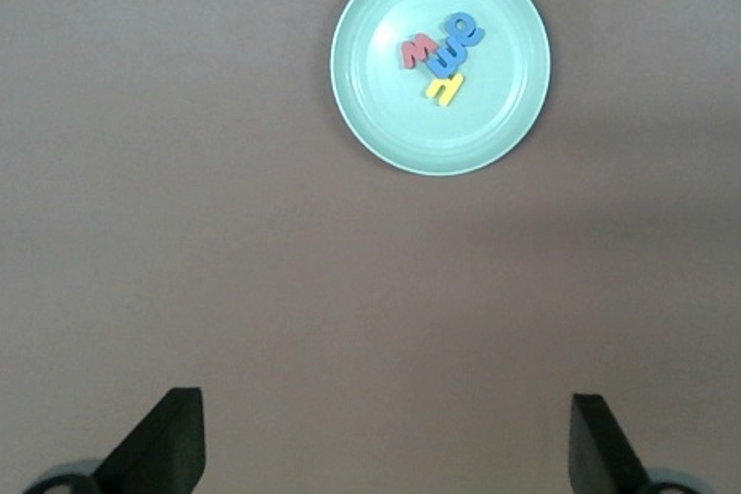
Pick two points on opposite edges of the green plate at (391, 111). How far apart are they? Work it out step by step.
Actual span ≈ 20.1 cm
Edge pixels: (330, 64), (550, 64)
Apparent span = 550 − 330 = 220 px
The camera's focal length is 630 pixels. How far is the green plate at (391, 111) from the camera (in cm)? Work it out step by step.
Depth = focal length × actual span / apparent span = 630 × 20.1 / 220 = 57.6 cm
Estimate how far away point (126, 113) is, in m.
0.595
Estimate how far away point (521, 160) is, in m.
0.611
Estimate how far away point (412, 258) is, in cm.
63.1
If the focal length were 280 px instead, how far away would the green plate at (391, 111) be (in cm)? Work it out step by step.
Depth = focal length × actual span / apparent span = 280 × 20.1 / 220 = 25.6 cm
